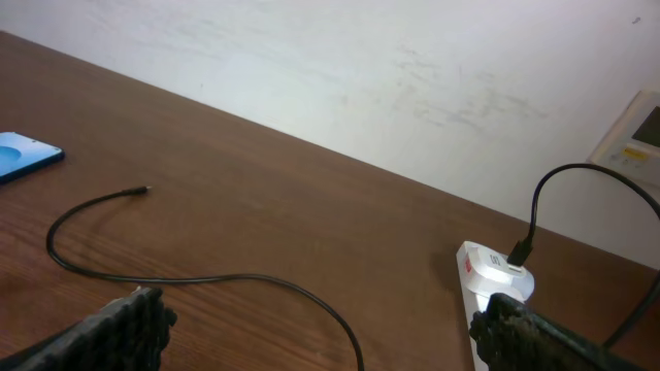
Input: Are my finger tips less than 80 centimeters off from the phone? Write 1 for yes and 0 for no.
Output: 1
